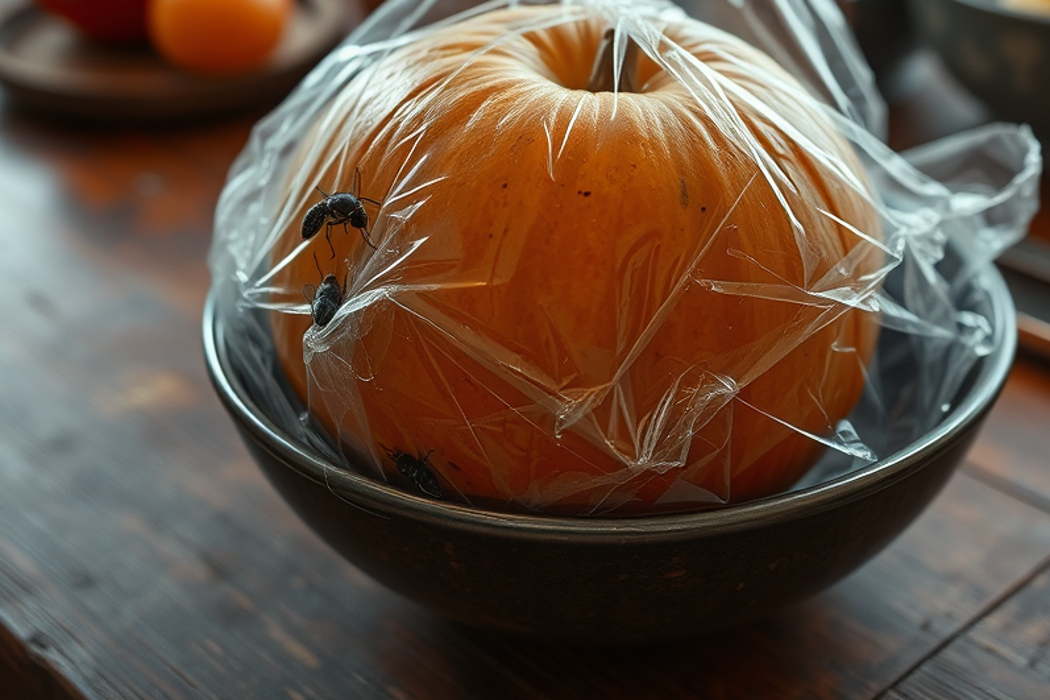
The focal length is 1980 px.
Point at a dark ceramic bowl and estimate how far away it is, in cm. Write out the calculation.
Position in the image: (635, 549)
Opposite edges: (332, 542), (938, 488)
Size in pixels = √((938 − 332)² + (542 − 488)²) = 608 px
True size ≈ 16.6 cm
Distance from the camera = focal length × true size ÷ size in pixels = 1980 × 16.6 ÷ 608 = 54.1 cm
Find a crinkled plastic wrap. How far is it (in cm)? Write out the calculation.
Position in the image: (609, 220)
Opposite edges: (218, 235), (1033, 207)
Size in pixels = √((1033 − 218)² + (235 − 207)²) = 815 px
True size ≈ 23.0 cm
Distance from the camera = focal length × true size ÷ size in pixels = 1980 × 23.0 ÷ 815 = 55.9 cm
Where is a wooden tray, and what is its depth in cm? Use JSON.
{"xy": [145, 77], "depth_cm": 85.9}
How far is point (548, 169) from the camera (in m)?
0.54
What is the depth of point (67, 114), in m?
0.84
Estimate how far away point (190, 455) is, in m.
0.65
